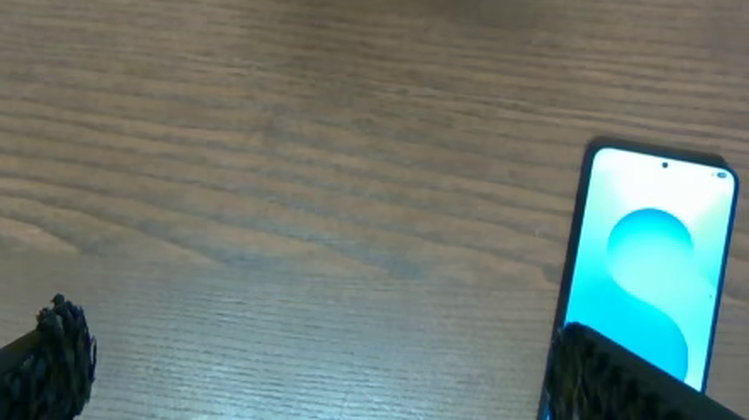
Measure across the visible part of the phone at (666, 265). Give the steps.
Real size ≈ 7.8 cm
Opposite edges: (567, 248), (724, 275)
Apparent size = √((724 − 567)² + (275 − 248)²) = 159 px
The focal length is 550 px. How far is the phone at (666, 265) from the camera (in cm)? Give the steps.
Depth = focal length × real size / apparent size = 550 × 7.8 / 159 = 27.0 cm
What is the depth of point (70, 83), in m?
0.287
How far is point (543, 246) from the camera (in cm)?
28.1
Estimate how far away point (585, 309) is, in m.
0.274
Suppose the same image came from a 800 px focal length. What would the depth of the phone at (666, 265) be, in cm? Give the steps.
Depth = focal length × real size / apparent size = 800 × 7.8 / 159 = 39.2 cm
